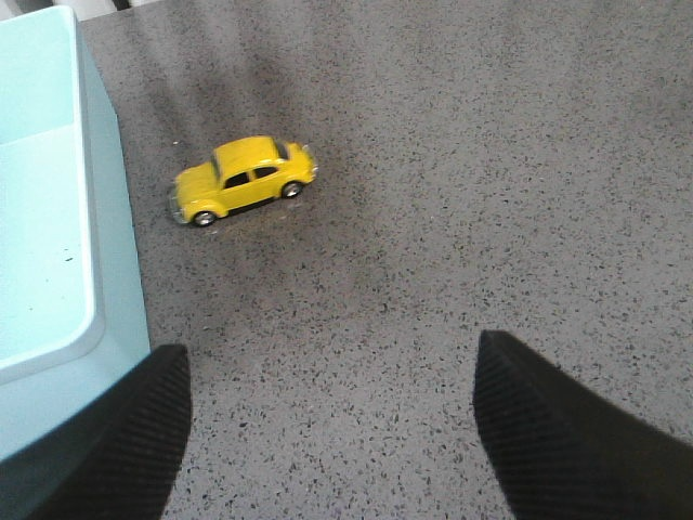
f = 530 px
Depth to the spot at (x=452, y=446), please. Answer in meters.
Looks like 0.284 m.
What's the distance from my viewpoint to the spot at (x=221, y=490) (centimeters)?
Its depth is about 28.3 cm.
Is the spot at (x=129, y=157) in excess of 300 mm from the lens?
yes
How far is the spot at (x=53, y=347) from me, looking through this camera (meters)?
It's roughly 0.226 m from the lens.
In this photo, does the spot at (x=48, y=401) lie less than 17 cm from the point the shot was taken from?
no
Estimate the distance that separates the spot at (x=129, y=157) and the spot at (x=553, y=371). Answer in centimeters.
Just about 43.7 cm.
